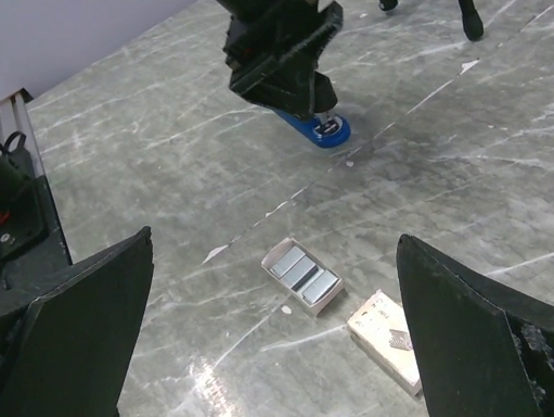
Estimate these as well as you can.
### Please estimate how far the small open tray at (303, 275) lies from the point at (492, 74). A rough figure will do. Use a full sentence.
Going straight from the small open tray at (303, 275) to the point at (492, 74) covers 27cm.

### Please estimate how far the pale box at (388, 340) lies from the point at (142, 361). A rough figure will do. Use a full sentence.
Going straight from the pale box at (388, 340) to the point at (142, 361) covers 18cm.

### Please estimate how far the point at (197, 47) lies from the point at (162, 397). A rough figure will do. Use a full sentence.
Going straight from the point at (197, 47) to the point at (162, 397) covers 48cm.

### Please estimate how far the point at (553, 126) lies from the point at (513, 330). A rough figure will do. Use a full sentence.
Going straight from the point at (553, 126) to the point at (513, 330) covers 33cm.

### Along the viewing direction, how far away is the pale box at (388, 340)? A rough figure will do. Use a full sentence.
From the lens, the pale box at (388, 340) is about 25cm away.

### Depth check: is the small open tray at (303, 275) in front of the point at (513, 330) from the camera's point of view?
No.

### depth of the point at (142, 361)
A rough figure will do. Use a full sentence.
The point at (142, 361) is at a depth of 32cm.

